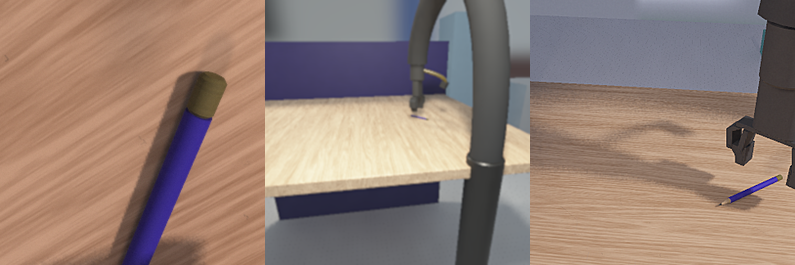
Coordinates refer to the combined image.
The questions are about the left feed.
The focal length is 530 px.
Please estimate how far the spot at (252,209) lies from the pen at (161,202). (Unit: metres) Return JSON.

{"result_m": 0.029}

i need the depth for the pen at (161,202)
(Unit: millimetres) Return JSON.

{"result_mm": 146}

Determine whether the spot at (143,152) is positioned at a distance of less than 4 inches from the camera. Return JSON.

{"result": false}

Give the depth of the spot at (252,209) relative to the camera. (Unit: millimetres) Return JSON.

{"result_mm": 157}

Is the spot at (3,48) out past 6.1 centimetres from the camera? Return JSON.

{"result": true}

